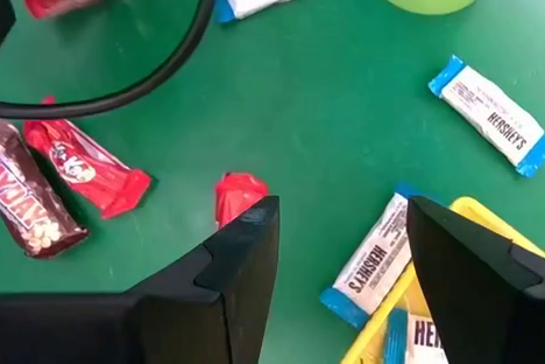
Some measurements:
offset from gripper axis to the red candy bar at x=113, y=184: Left: 5.3 in, down: 1.7 in.
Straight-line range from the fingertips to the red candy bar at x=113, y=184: 7.1 in.
